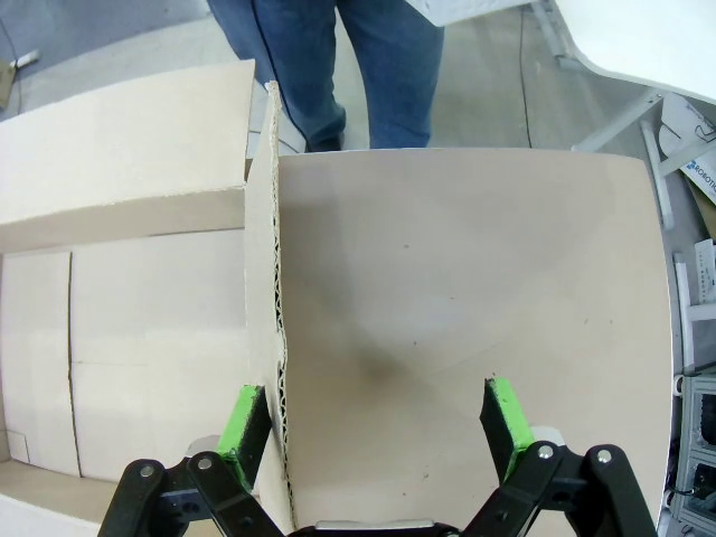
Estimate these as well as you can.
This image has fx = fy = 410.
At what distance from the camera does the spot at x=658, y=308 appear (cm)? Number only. 35.5
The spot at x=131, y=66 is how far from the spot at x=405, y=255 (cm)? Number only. 160.4
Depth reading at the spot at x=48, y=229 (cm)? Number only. 29.4
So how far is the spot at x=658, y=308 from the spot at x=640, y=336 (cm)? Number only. 4.1
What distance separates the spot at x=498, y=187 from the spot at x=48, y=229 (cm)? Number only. 42.6
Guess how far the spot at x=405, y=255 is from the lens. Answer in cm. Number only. 35.7
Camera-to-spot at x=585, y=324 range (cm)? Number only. 35.1
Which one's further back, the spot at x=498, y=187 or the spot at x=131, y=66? spot at x=131, y=66
